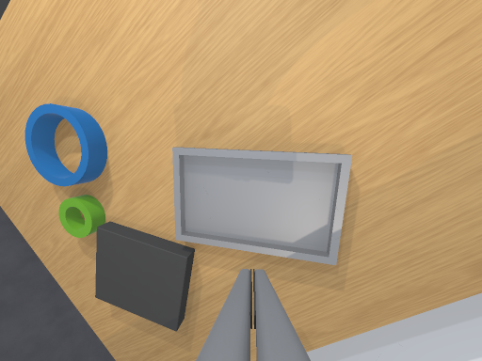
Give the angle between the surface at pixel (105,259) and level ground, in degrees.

0°

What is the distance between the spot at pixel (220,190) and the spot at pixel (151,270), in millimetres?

134 millimetres

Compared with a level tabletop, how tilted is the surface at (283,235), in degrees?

0°

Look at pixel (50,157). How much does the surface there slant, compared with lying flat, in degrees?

90°

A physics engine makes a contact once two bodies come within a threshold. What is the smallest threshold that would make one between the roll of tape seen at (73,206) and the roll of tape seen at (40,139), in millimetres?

16 millimetres

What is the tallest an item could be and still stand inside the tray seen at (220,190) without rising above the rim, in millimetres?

10 millimetres

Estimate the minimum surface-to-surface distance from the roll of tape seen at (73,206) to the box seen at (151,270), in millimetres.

8 millimetres

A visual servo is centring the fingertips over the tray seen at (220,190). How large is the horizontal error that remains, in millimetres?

25 millimetres

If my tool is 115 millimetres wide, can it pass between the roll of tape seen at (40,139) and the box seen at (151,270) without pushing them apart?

no

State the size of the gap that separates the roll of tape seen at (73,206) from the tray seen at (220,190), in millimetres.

116 millimetres

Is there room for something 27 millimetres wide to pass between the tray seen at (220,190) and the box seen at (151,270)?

no

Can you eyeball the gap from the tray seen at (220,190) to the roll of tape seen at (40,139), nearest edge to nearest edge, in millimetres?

102 millimetres

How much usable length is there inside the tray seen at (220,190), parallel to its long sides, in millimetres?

156 millimetres

